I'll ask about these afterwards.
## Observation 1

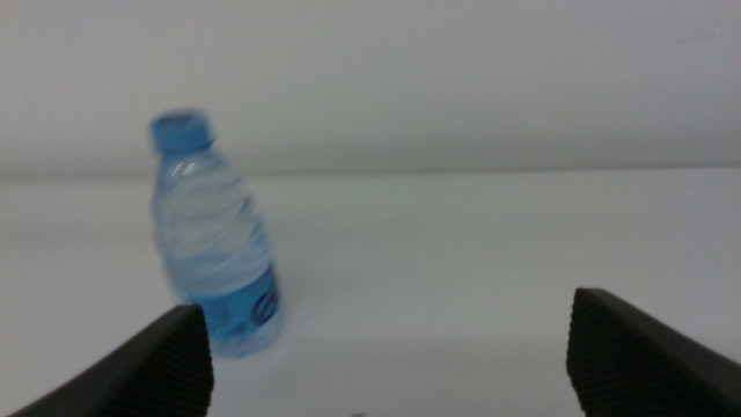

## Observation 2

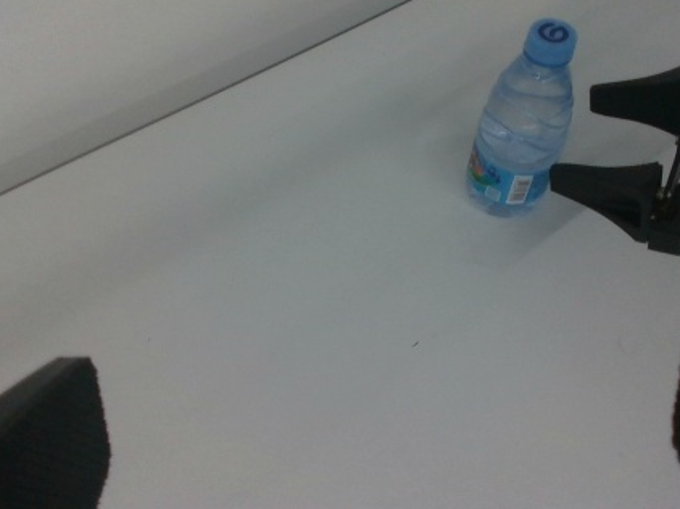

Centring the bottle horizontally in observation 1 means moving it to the right.
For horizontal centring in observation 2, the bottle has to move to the left.
